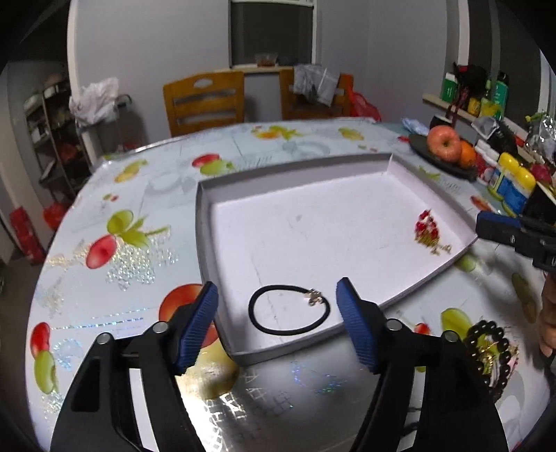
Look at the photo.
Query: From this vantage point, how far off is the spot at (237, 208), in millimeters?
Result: Roughly 245 mm
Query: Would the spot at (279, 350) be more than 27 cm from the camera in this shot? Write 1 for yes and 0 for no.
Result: 0
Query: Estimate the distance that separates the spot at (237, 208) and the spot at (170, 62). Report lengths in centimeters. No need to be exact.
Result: Roughly 113 cm
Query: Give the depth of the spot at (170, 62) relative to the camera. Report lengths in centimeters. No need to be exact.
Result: Roughly 76 cm
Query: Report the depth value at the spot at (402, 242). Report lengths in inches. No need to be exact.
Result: Roughly 8 in
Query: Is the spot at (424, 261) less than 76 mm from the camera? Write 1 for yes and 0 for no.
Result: 0
